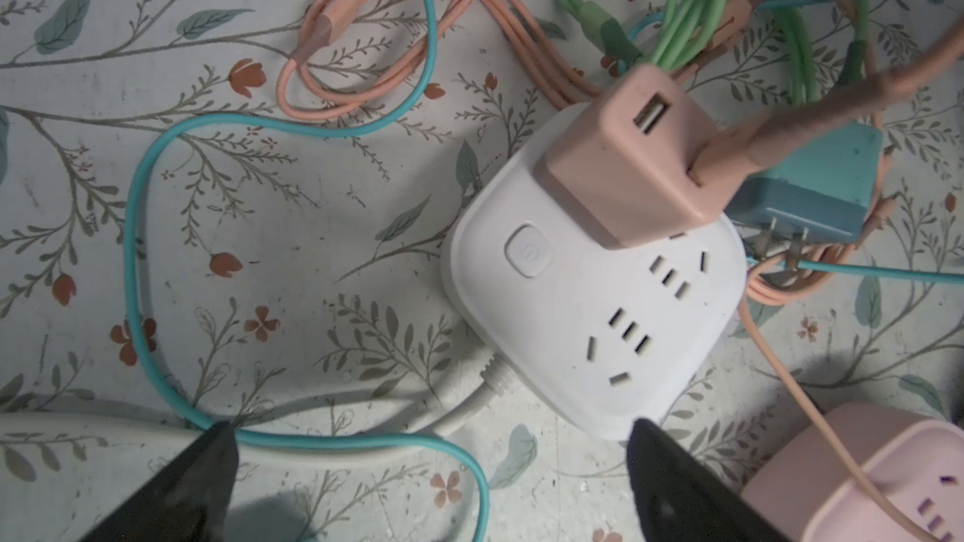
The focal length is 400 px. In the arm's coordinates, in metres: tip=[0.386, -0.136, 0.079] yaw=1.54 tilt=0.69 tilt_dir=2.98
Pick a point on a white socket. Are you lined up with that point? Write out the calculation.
White socket: at (567, 329)
Going straight down, the gripper lands at: (408, 392)
Gap right in the image ≈ 0.053 m
Gap up in the image ≈ 0.023 m
Image right, in the arm's axes = (cos(yaw), sin(yaw)) = (cos(1.54), sin(1.54)) = (0.031, 1.000)
Image up, in the arm's axes = (-sin(yaw), cos(yaw)) = (-1.000, 0.031)
Move = gap right × image right + gap up × image up = 0.053 × (0.031, 1.000) + 0.023 × (-1.000, 0.031) = (-0.021, 0.054) m
Goal = tip + move = (0.386, -0.136) + (-0.021, 0.054) = (0.365, -0.082) m
Distance to move = √((-0.021)² + 0.054²) = 0.058 m
Lined up (within 0.02 m)? 0.058 ≥ 0.02, so no
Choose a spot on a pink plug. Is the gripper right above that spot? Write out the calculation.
Pink plug: at (624, 165)
Going straight down, the gripper lands at: (408, 392)
Gap right in the image ≈ 0.050 m
Gap up in the image ≈ 0.063 m
Image right, in the arm's axes = (cos(yaw), sin(yaw)) = (cos(1.54), sin(1.54)) = (0.031, 1.000)
Image up, in the arm's axes = (-sin(yaw), cos(yaw)) = (-1.000, 0.031)
Move = gap right × image right + gap up × image up = 0.050 × (0.031, 1.000) + 0.063 × (-1.000, 0.031) = (-0.061, 0.052) m
Goal = tip + move = (0.386, -0.136) + (-0.061, 0.052) = (0.325, -0.084) m
Distance to move = √((-0.061)² + 0.052²) = 0.080 m
Lined up (within 0.02 m)? 0.080 ≥ 0.02, so no
